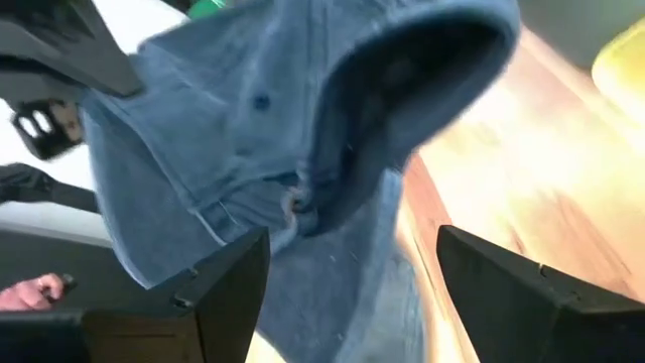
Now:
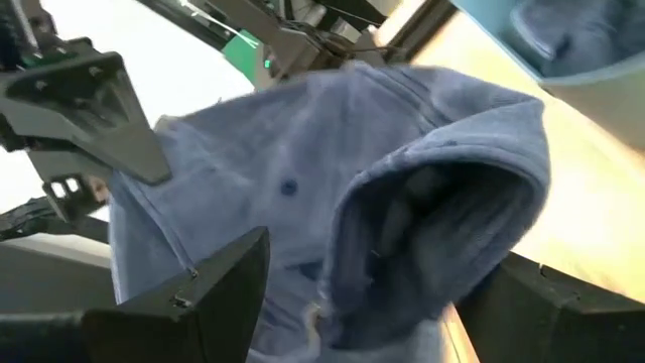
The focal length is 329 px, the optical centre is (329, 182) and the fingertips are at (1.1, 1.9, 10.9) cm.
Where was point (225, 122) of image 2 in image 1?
[196, 43]
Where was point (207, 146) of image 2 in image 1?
[179, 68]
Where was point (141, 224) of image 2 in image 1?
[119, 140]
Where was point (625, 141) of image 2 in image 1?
[575, 63]
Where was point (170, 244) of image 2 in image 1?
[150, 150]
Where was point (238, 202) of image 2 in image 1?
[214, 118]
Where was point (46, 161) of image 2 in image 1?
[14, 85]
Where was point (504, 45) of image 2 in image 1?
out of view
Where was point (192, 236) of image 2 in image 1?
[171, 144]
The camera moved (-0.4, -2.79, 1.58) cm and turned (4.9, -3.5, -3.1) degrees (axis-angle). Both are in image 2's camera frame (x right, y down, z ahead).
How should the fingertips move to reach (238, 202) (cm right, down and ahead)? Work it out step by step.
Same point in image 1: (214, 118)
Lens distortion: small
Without the rotation = (214, 118) rotated by (-4.9, 3.5, 3.1) degrees = (240, 142)
Parallax in y = 142 − 202 = -60 px
Pixels from centre = 142 − 182 = -40 px
Depth = (focal length × move down − pixels from centre × move ahead) ÷ parallax = (329 × (-2.79) − (-40) × 1.58) ÷ (-60) = (-917.91 − (-63.2)) ÷ (-60) = -854.71 ÷ (-60) = 14.2 cm
Right of the camera = (x − centre x) × depth ÷ focal length = (238 − 329) × 14.2 ÷ 329 = -3.9 cm
Down from the camera = (y − centre y) × depth ÷ focal length = (202 − 182) × 14.2 ÷ 329 = 0.9 cm
Offset = (right, down, depth) − fingertips = (-3.9, 0.9, 14.2) − (1.1, 1.9, 10.9) = (-5.0, -1.0, 3.3) cm
Would closing now pinch that exact spot? no
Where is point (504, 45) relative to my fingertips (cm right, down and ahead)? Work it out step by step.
Same point in image 1: out of view, so can't triangulate
Depth ≈ 28.0 cm
Right of the camera ≈ 15.1 cm
Down from the camera ≈ -11.7 cm
Offset = (right, down, depth) − fingertips = (15.1, -11.7, 28.0) − (1.1, 1.9, 10.9) = (14.0, -13.6, 17.1) cm
Would closing now pinch that exact spot? no
